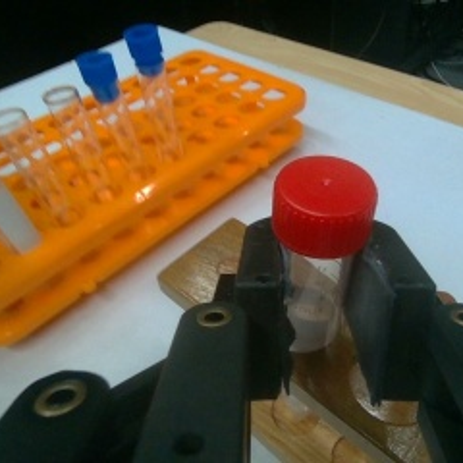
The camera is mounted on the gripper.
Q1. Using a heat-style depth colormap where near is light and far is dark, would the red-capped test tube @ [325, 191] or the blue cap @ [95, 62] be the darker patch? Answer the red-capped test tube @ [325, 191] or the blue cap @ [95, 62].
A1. the blue cap

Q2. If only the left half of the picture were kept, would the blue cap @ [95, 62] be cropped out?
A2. no

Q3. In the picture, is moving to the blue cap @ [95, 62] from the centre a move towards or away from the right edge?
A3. away from

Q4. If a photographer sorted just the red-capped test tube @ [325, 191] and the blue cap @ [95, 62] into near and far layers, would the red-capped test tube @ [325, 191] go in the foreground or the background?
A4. the foreground

